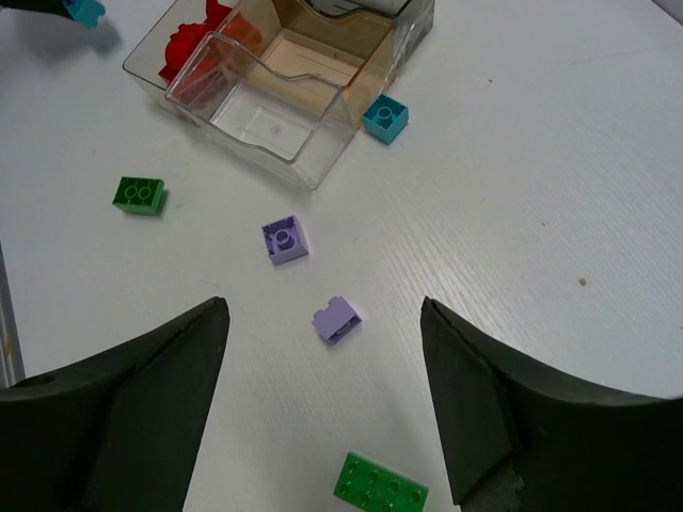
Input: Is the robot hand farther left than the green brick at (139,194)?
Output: No.
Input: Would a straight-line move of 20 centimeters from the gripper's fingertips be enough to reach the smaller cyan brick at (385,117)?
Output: No.
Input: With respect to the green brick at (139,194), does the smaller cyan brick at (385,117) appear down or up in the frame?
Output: up
